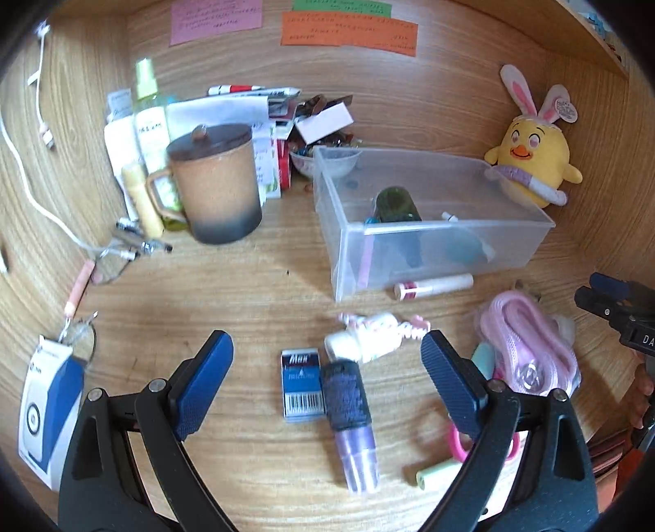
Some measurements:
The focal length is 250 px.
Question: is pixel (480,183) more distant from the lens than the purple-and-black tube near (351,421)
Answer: Yes.

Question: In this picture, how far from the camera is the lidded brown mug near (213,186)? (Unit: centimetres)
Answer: 20.4

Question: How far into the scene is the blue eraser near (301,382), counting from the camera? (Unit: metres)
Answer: 0.153

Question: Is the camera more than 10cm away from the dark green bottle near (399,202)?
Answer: Yes.

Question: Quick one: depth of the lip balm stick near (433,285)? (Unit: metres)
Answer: 0.209

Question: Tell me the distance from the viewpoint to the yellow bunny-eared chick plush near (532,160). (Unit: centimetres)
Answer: 28.2

